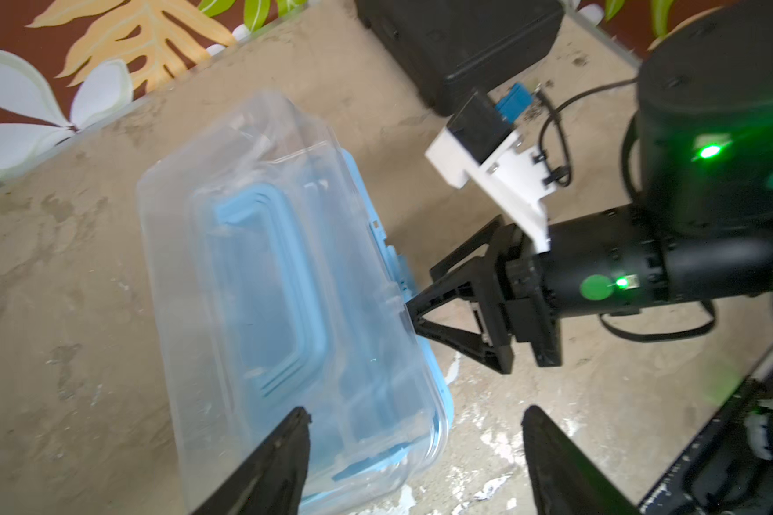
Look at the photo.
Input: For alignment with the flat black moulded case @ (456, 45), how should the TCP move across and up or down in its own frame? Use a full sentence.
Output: To center the flat black moulded case @ (456, 45) on the tool axis, the gripper moves 0.044 m right and 0.142 m up.
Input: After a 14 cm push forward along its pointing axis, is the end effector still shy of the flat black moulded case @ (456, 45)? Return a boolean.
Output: true
